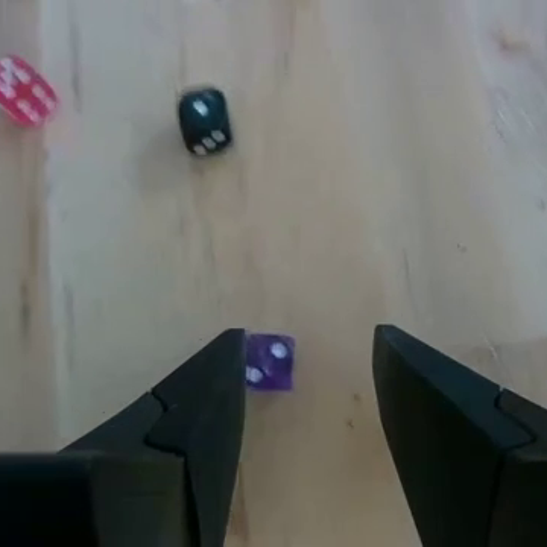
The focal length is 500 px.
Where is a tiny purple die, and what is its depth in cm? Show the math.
Pixel: (271, 362)
Edges: (270, 333), (270, 391)
Size in the image = 391 - 333 = 58 px
Physical size ~ 1.4 cm
Distance from the camera = focal length * physical size / size in the image = 500 * 1.4 / 58 = 12.1 cm
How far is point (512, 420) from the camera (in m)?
0.07
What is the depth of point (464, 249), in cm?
13.4
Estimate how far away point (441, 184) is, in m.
0.14
